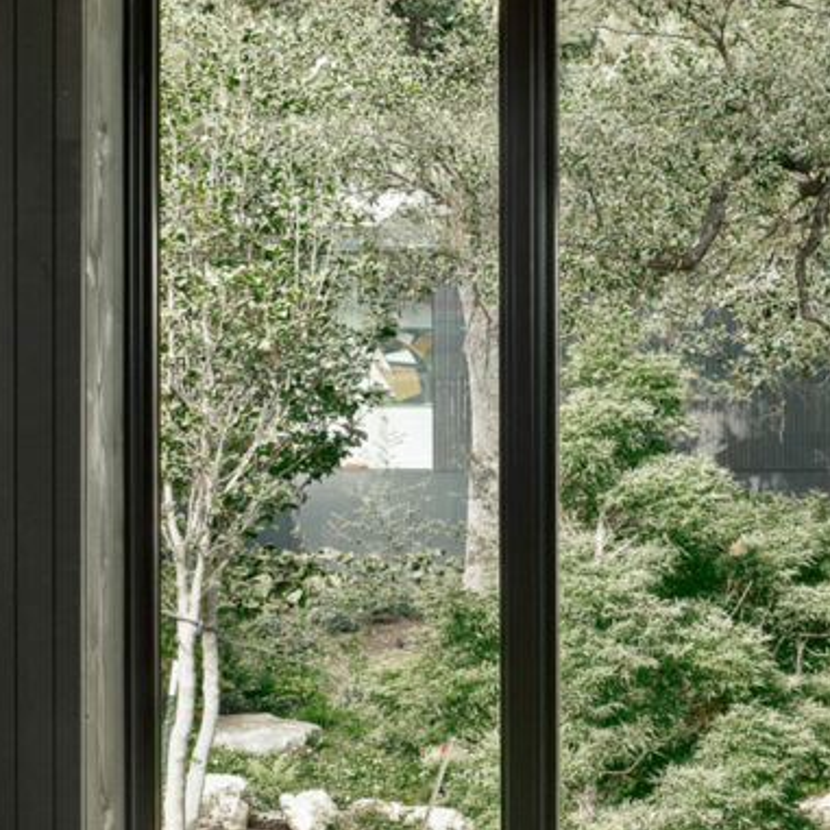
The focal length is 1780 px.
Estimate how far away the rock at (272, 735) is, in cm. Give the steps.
Edge pixels: (218, 718), (319, 735)
True size ≈ 18.1 cm
Size in pixels = √((319 - 218)² + (735 - 718)²) = 102 px
Depth = focal length · true size / size in pixels = 1780 · 18.1 / 102 = 315.9 cm
